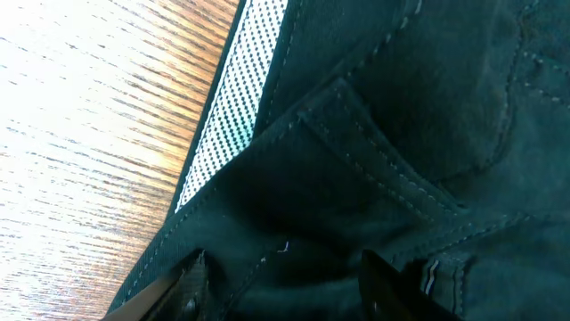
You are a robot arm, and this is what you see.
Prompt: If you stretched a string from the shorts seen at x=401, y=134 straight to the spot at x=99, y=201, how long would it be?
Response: ~10.0 cm

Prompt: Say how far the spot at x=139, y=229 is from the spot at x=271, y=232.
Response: Around 4.3 cm, point to point.

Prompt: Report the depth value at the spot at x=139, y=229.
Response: The camera is 9.2 cm from the spot at x=139, y=229.

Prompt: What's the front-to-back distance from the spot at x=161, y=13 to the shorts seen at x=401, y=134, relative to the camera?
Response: 2.3 cm farther.

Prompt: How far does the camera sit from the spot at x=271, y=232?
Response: It's roughly 9.9 cm from the lens.

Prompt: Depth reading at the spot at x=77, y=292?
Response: 9.2 cm from the camera.

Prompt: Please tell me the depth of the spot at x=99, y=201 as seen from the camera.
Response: Roughly 8.7 cm.

